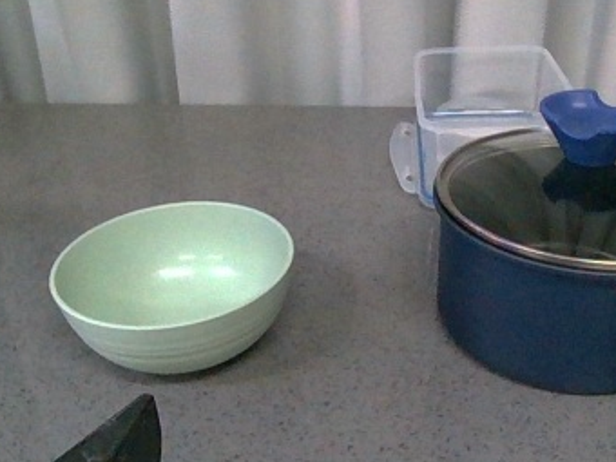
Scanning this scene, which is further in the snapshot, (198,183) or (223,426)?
(198,183)

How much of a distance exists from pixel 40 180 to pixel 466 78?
0.42 m

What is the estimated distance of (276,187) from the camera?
2.041ft

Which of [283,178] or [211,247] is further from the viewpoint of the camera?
[283,178]

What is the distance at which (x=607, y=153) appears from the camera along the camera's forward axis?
1.203 feet

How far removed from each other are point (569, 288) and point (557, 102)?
113 mm

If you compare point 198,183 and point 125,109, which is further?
point 125,109

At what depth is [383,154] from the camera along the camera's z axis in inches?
26.23

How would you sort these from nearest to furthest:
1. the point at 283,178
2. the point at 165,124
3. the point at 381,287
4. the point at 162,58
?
the point at 381,287 < the point at 283,178 < the point at 165,124 < the point at 162,58

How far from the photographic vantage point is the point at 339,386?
1.301ft

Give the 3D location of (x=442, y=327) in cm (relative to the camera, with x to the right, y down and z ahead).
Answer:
(8.3, 5.9, 43.6)

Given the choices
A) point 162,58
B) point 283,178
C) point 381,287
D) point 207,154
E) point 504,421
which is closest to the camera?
point 504,421

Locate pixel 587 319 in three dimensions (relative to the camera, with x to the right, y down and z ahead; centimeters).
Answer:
(13.9, 4.4, 34.6)

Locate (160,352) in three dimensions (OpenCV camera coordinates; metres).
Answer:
(-0.074, 0.062, 0.375)

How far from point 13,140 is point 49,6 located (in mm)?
148

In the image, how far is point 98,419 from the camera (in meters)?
0.39

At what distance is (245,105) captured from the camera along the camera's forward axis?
0.80m

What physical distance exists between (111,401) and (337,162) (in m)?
0.33

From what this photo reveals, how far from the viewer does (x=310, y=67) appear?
2.610 ft

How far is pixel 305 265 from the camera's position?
51.0 centimetres

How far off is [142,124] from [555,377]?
0.53 m

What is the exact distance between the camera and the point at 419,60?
685 mm

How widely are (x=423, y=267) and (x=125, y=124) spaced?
0.41 metres
